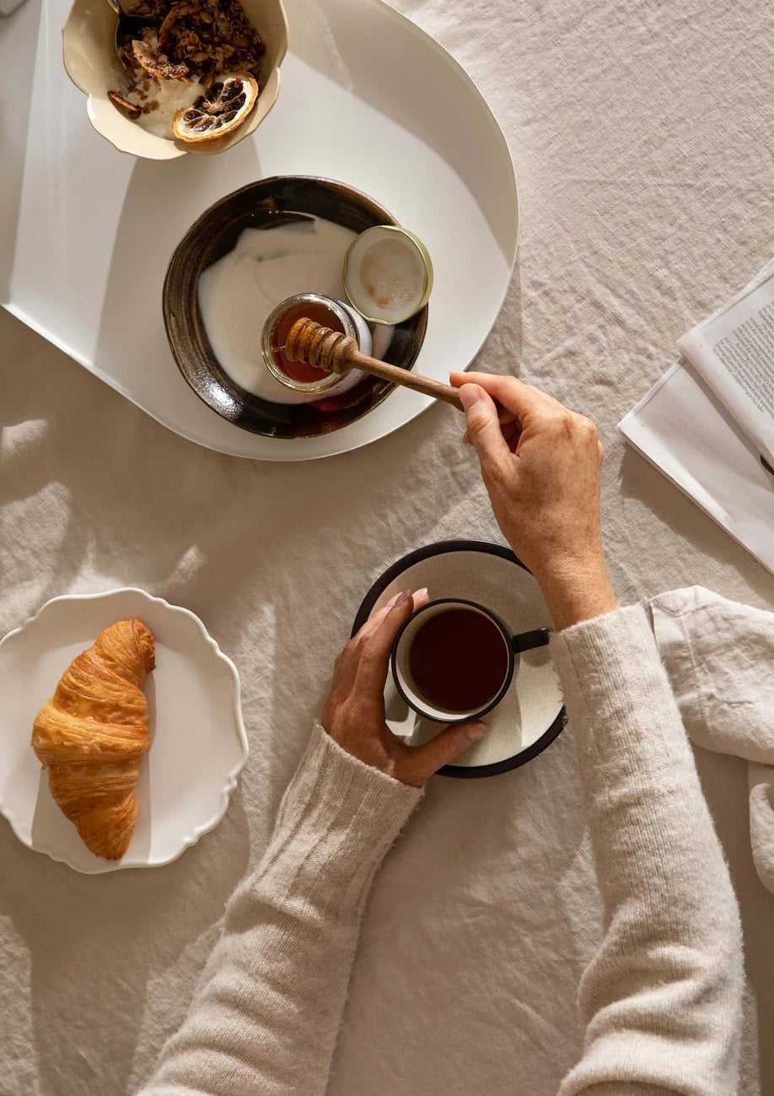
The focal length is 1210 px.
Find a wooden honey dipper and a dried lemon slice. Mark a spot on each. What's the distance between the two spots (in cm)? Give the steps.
Wooden honey dipper: at (349, 358), depth ≈ 72.1 cm
Dried lemon slice: at (217, 109), depth ≈ 73.7 cm
Difference in the image plane ≈ 17.5 cm
Depth difference = 73.7 - 72.1 = 1.6 cm
Total distance = √(difference in the image plane² + depth difference²) = √(17.5² + 1.6²) = 17.6 cm
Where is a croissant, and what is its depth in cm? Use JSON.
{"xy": [100, 736], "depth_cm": 76.2}
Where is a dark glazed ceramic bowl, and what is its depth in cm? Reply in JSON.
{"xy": [219, 244], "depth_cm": 76.1}
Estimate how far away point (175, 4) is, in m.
0.742
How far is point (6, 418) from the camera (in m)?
0.814
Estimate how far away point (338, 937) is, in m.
0.769
